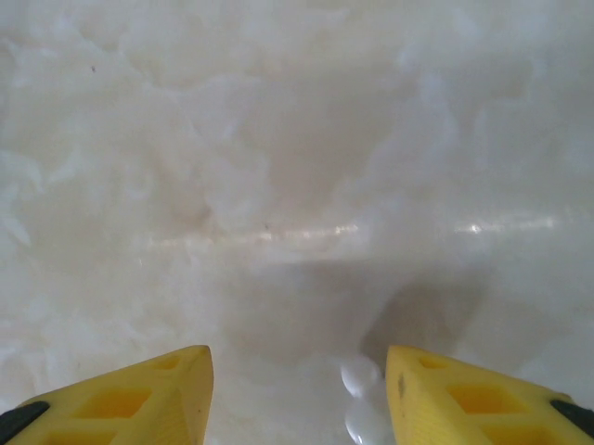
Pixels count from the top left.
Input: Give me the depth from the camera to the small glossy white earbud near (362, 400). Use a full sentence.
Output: Along the camera's viewing axis, the small glossy white earbud near (362, 400) is 12 centimeters out.
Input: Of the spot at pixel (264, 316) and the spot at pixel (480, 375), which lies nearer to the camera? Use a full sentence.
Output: Of the spot at pixel (264, 316) and the spot at pixel (480, 375), nearest the camera position is the spot at pixel (480, 375).
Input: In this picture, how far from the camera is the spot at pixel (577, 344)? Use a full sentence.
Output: The distance between the lens and the spot at pixel (577, 344) is 10 centimeters.
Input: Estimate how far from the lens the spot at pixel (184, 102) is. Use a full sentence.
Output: The estimated depth of the spot at pixel (184, 102) from the camera is 13 centimeters.
